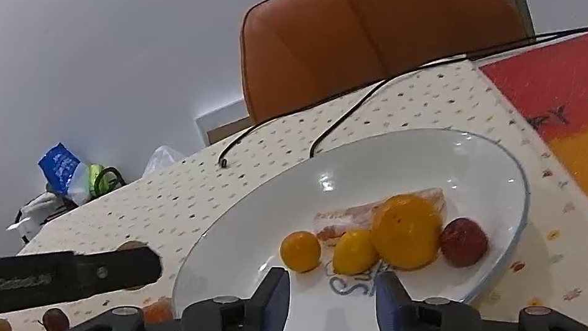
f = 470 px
Input: From the camera's perspective, is 'to the right of the dark red fruit near (464, 242)' a wrong description of where the peeled pink segment is?
A. yes
B. no
Output: A. yes
Input: Seen from the camera, does reaching the peeled pink segment from its left put the hand between the dark red fruit near (464, 242) and the peeled pink segment?
A. no
B. yes
Output: A. no
